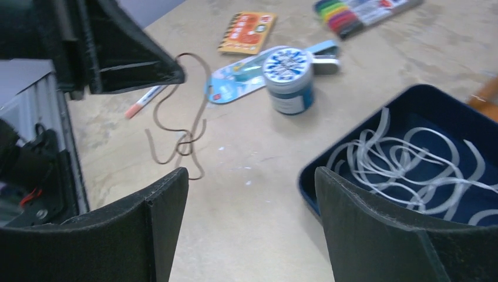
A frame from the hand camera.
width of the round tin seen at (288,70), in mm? Around 60 millimetres.
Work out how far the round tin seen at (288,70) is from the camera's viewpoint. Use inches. Around 12.6 inches.
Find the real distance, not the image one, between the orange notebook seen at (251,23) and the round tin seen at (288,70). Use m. Around 0.208 metres.
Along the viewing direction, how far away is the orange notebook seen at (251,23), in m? Around 0.474 metres.
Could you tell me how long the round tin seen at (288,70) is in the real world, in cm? Around 8.9 centimetres.
